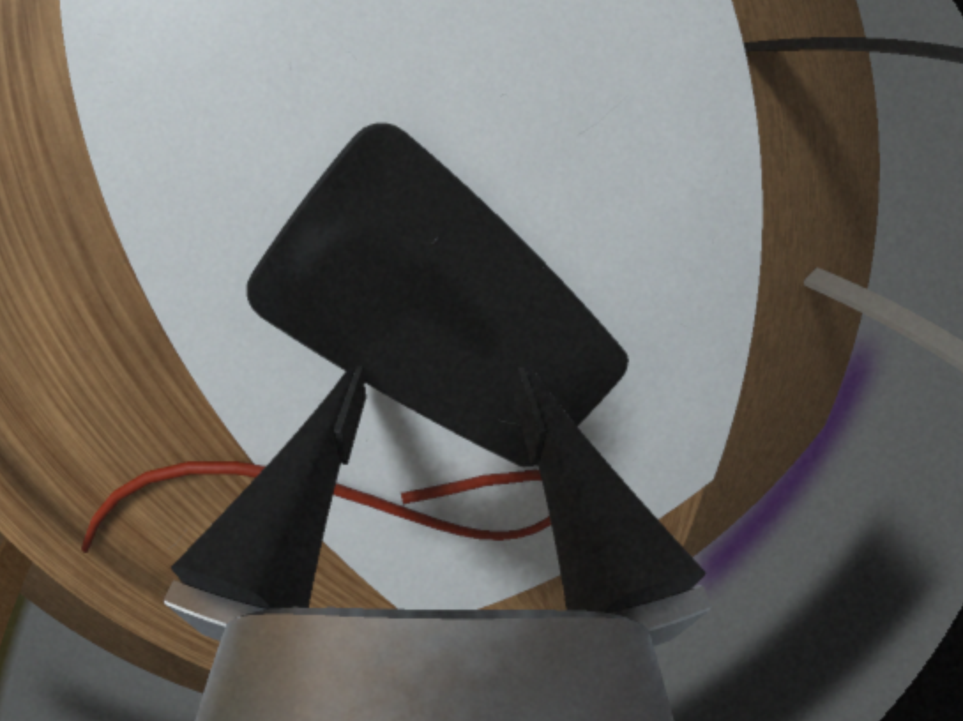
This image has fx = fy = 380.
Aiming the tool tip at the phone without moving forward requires 0 centimetres to the left and 3 centimetres up.
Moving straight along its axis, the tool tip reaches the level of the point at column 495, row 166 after 2 centimetres.
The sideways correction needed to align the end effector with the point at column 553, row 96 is 4 centimetres to the right.
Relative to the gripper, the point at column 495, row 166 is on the right.
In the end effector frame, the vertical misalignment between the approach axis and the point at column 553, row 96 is 10 centimetres up.
